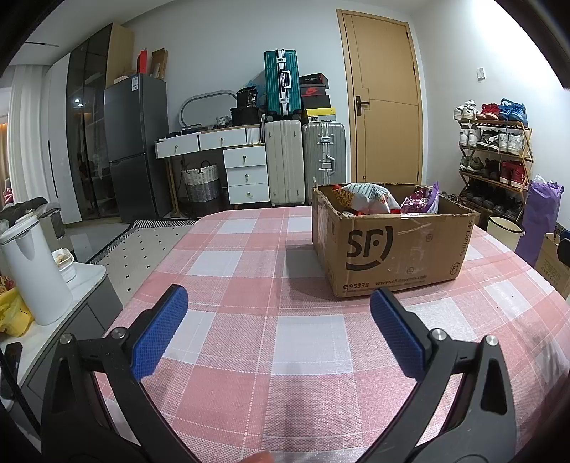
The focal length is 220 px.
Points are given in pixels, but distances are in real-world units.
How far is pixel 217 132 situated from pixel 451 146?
9.186 ft

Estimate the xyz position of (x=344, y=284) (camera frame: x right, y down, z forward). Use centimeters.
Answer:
(8.2, 6.7, 25.8)

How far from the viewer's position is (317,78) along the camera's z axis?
6.029 ft

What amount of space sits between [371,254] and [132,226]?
8.393ft

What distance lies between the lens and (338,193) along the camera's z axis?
14.12 inches

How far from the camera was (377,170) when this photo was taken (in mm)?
2530

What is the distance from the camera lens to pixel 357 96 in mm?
2157

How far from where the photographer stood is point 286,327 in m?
0.239

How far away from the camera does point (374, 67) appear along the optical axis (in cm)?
197.3

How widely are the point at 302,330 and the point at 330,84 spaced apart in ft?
8.272

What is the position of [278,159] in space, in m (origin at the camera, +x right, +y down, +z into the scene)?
(-0.001, -0.665, 2.009)

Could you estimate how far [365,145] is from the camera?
7.911 feet

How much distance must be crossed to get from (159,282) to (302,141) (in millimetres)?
1920

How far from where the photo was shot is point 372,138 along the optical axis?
7.772 feet

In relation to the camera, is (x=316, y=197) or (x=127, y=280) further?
(x=127, y=280)

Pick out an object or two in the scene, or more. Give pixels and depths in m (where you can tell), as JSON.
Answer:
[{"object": "open cardboard box", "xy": [392, 253], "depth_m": 0.235}, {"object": "side counter", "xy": [38, 337]}, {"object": "white kettle", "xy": [30, 271]}, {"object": "purple snack bag", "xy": [422, 201], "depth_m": 0.299}, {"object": "pink checked tablecloth", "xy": [249, 267], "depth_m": 0.365}]

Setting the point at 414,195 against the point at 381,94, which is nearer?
the point at 414,195

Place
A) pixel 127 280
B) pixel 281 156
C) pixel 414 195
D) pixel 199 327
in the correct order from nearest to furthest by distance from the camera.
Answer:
pixel 199 327
pixel 414 195
pixel 127 280
pixel 281 156
